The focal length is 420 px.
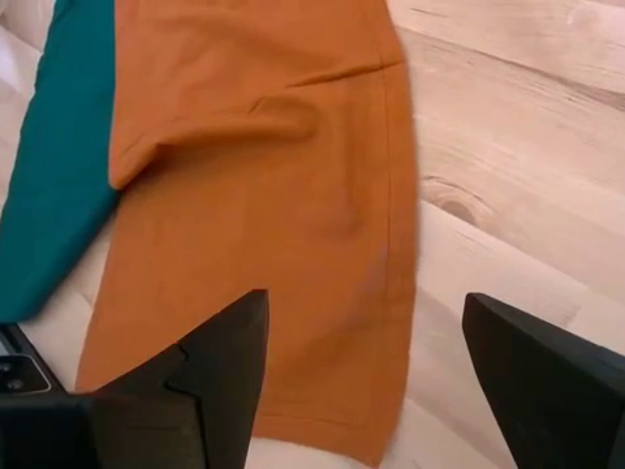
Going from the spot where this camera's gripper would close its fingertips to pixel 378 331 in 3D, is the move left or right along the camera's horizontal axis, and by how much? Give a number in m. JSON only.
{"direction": "right", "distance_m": 0.022}

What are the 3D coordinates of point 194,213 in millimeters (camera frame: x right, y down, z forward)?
(-81, -15, 294)

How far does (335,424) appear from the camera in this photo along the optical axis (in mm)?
220

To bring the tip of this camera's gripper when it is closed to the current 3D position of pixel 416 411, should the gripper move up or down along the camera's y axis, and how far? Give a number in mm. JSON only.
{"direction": "down", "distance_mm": 69}

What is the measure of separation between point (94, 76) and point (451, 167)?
0.33 metres

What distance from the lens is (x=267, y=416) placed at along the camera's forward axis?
0.765 ft

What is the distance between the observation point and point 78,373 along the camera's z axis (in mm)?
299

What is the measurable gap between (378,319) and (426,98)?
13.3 centimetres

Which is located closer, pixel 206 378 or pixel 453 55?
pixel 206 378

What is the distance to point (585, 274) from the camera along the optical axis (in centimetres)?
19.4

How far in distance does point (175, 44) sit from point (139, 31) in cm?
4.7

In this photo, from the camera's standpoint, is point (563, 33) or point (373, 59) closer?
point (563, 33)

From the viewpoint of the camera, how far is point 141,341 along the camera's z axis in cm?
28.5

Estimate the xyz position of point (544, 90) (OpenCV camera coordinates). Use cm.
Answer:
(12.5, -7.7, 22.4)

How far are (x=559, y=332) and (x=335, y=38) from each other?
0.25 metres

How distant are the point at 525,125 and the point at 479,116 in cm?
2.4

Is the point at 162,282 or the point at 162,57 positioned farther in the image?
the point at 162,57

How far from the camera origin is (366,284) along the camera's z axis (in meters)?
0.23

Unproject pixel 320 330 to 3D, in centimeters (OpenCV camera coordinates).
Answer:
(0.5, 5.3, 23.3)

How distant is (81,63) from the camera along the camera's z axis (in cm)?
39.4

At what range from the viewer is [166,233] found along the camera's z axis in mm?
300

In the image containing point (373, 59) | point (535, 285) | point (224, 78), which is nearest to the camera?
point (535, 285)

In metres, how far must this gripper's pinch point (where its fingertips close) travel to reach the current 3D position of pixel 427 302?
0.12

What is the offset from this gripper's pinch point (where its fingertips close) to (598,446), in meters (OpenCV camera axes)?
(0.031, 0.013, -0.046)

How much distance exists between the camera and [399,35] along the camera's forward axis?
26.9cm

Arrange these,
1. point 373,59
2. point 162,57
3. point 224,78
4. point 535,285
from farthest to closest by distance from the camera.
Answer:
point 162,57 → point 224,78 → point 373,59 → point 535,285

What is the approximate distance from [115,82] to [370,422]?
0.34 m
